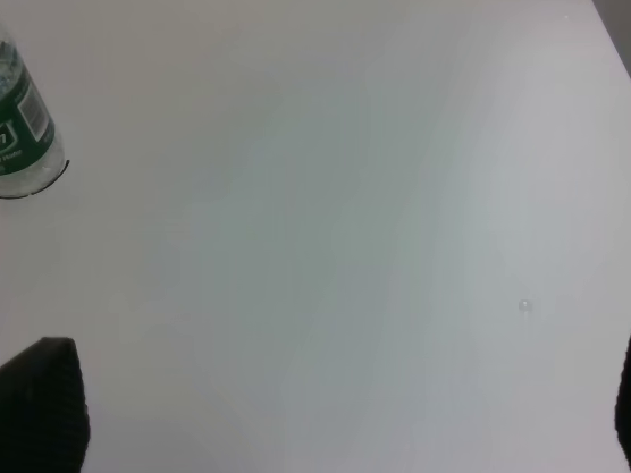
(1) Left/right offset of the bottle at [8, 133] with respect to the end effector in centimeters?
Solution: Approximately 19 cm left.
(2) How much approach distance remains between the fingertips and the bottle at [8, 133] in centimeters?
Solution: I'd say 28 cm.
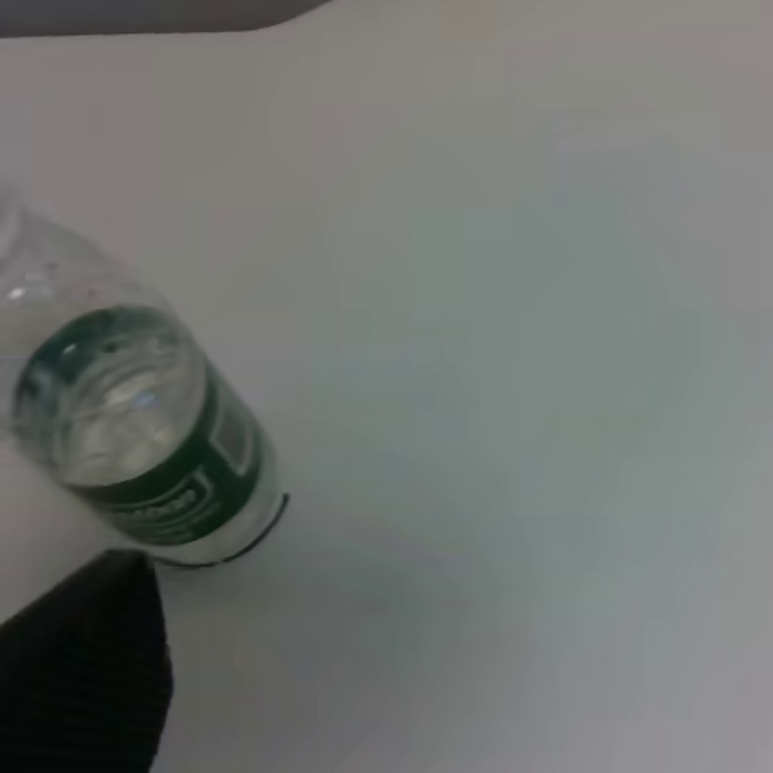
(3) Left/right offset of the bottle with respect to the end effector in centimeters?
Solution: Approximately 10 cm left.
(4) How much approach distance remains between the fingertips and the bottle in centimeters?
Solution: I'd say 14 cm.
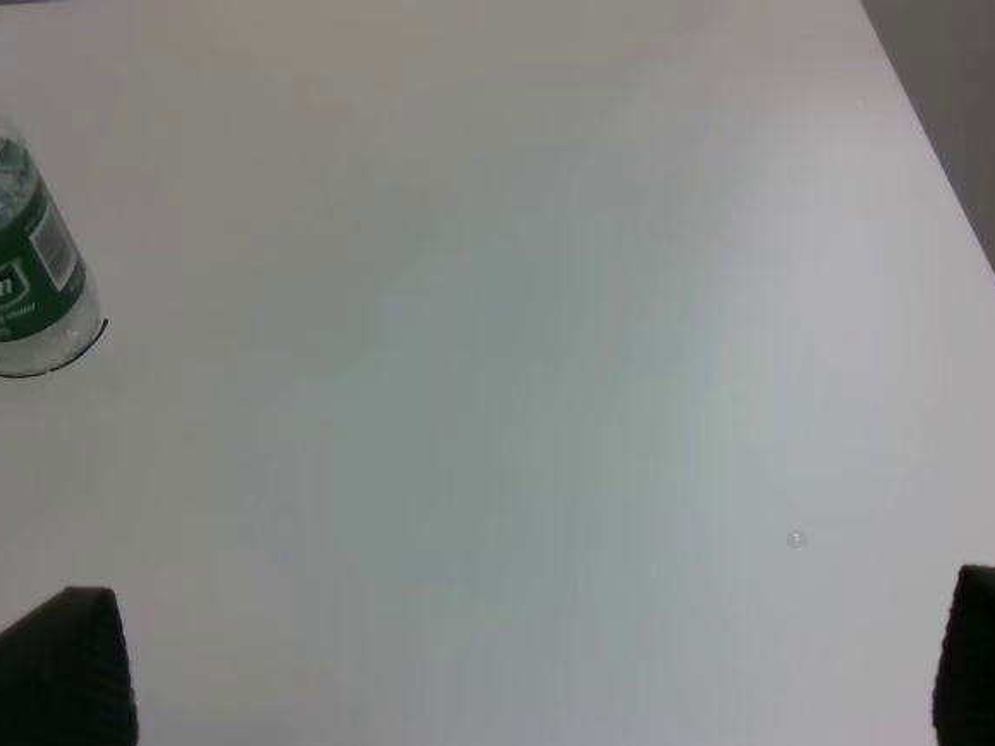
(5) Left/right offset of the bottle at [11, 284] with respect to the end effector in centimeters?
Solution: Approximately 19 cm left.
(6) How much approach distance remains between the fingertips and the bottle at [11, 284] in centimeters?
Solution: I'd say 28 cm.
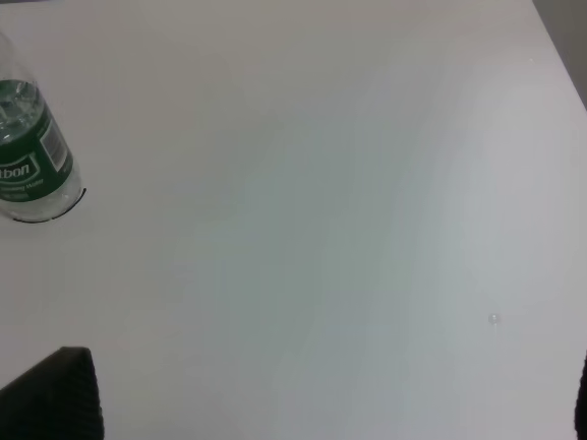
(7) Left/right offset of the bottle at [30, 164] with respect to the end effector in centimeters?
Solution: Approximately 19 cm left.
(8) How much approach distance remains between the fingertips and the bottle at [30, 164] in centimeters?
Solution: I'd say 28 cm.
